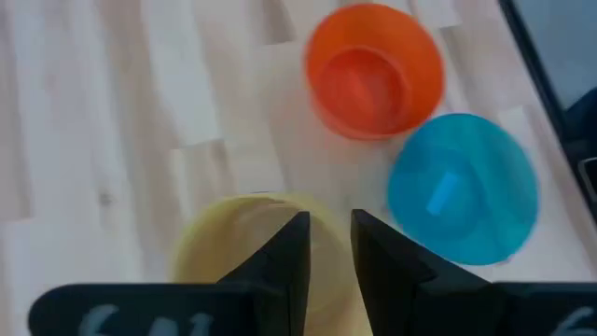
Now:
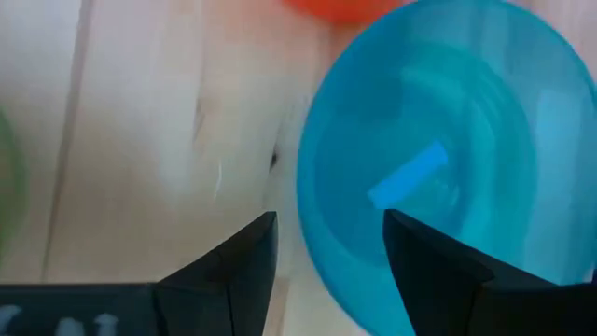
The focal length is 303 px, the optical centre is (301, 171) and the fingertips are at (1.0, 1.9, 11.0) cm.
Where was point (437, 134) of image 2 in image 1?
[454, 168]
